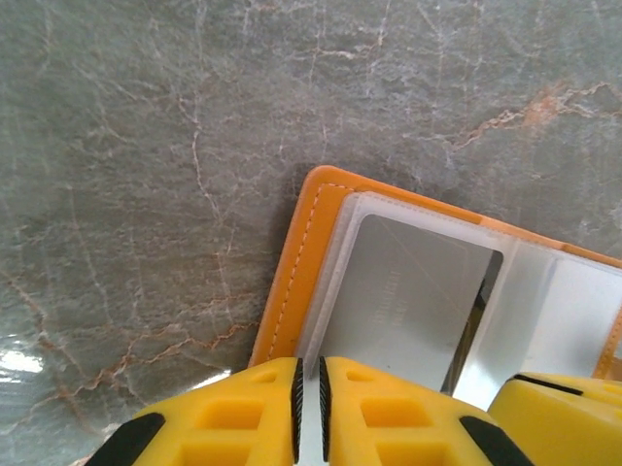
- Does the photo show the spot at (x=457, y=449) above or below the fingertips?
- The spot at (x=457, y=449) appears below the fingertips in the photo.
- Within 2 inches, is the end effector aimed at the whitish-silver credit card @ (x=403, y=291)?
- Yep.
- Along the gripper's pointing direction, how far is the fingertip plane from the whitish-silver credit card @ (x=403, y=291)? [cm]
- 2 centimetres or so.
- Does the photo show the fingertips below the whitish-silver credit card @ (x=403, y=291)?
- Yep.
